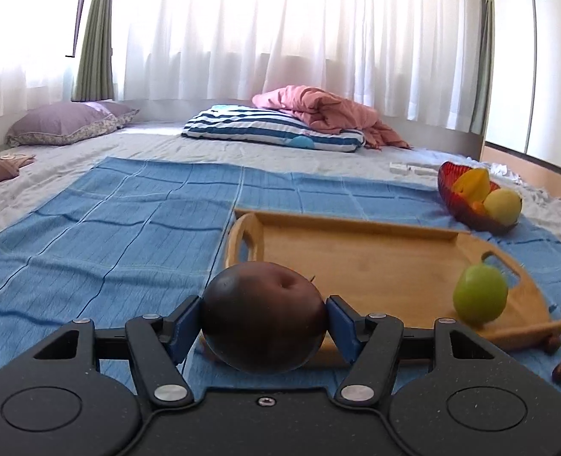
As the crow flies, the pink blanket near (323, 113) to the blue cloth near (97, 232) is 1003 millimeters.
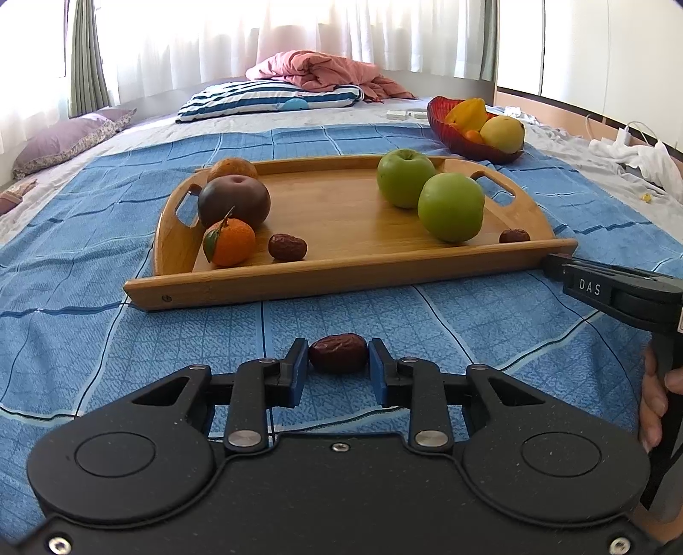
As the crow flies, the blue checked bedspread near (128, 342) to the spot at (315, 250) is 157 millimeters.
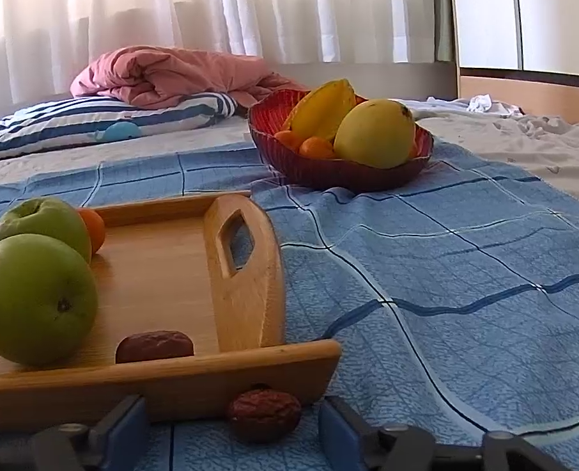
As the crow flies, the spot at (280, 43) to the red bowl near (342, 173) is 1324 millimeters.
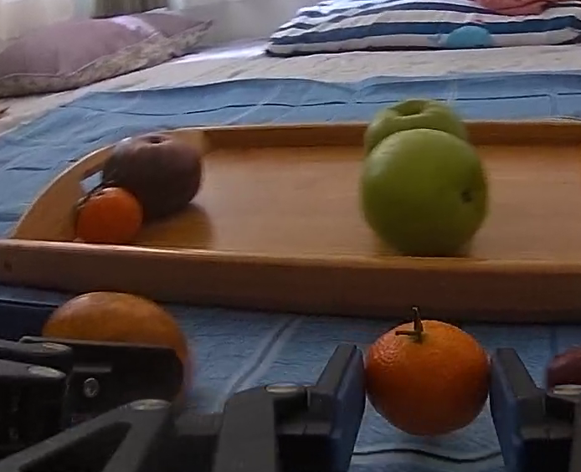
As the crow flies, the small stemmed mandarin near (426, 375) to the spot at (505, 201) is 236 millimeters.
